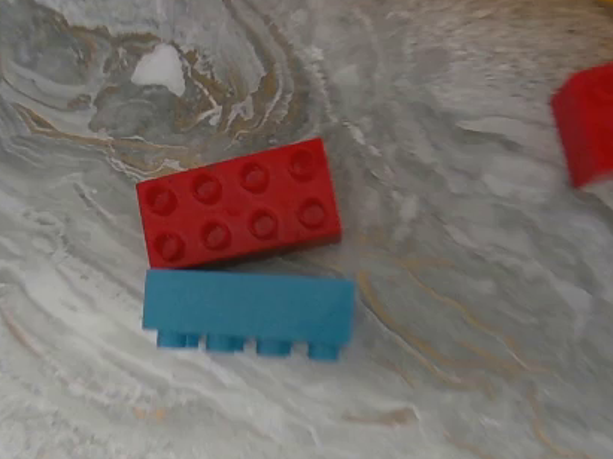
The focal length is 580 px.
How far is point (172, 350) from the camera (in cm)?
21.0
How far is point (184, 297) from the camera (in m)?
0.18
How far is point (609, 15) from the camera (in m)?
0.19
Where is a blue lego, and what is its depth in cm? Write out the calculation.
Pixel: (221, 307)
Opposite edges: (145, 305), (350, 321)
Size in pixels = √((350 - 145)² + (321 - 305)²) = 206 px
Actual size ≈ 6.2 cm
Depth = focal length · actual size / size in pixels = 580 · 6.2 / 206 = 17.5 cm
